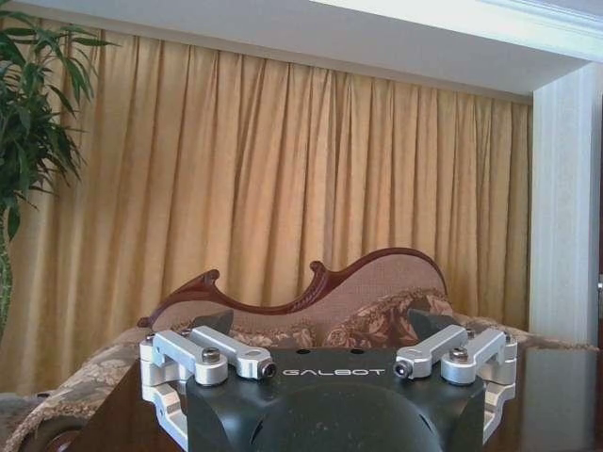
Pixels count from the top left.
Is the point at x=342, y=110 farther from the camera than the point at x=93, y=242?
Answer: Yes.
Tell me the distance from the camera to the point at x=350, y=63. (Unit: feet)
Answer: 8.5
From the camera's point of view, is the point at x=270, y=52 more than 21 feet away?
Answer: No.
Which is nearer to us in this shot, the point at x=116, y=341 or the point at x=415, y=133?
Answer: point at x=116, y=341
how far the point at x=415, y=133 from the point at x=116, y=341
(Unit: feet)
Answer: 7.9
what depth is the point at x=367, y=309 at
(Unit: feet)
Answer: 6.2
